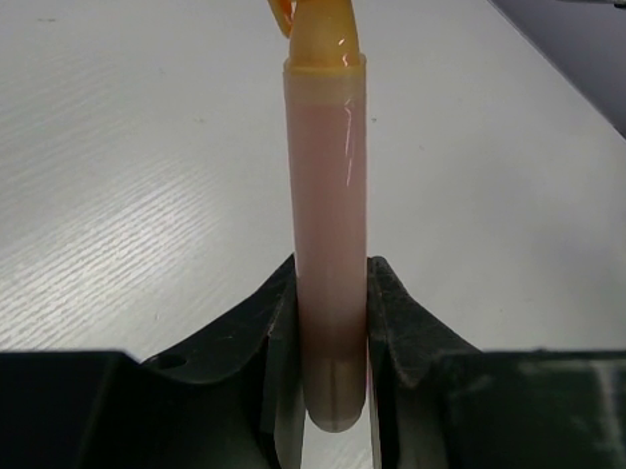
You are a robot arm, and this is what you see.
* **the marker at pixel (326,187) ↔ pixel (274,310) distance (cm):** 3
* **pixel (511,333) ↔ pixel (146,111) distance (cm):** 29
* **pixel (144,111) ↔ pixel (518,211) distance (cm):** 30
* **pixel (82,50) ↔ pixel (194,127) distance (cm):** 8
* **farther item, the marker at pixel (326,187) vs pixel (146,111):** pixel (146,111)
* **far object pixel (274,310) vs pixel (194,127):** pixel (194,127)
